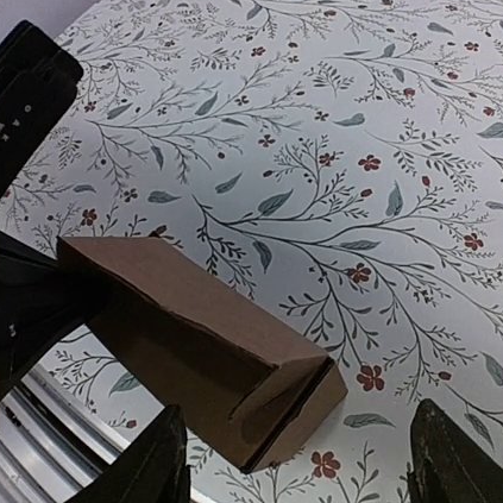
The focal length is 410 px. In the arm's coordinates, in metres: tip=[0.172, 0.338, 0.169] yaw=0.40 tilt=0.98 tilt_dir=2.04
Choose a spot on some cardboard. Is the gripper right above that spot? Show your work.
Cardboard: pixel (192, 321)
Going straight down, the gripper lands at: (324, 431)
Offset right in the image ≈ -0.039 m
Offset up in the image ≈ 0.036 m
Image right, in the arm's axes = (cos(yaw), sin(yaw)) = (cos(0.40), sin(0.40)) = (0.921, 0.389)
Image up, in the arm's axes = (-sin(yaw), cos(yaw)) = (-0.389, 0.921)
Move = offset right × image right + offset up × image up = -0.039 × (0.921, 0.389) + 0.036 × (-0.389, 0.921) = (-0.050, 0.018) m
New position = tip + move = (0.172, 0.338) + (-0.050, 0.018) = (0.122, 0.356) m
Length of the move = √((-0.050)² + 0.018²) = 0.053 m
Lined up (within 0.02 m)? 0.053 ≥ 0.02, so no
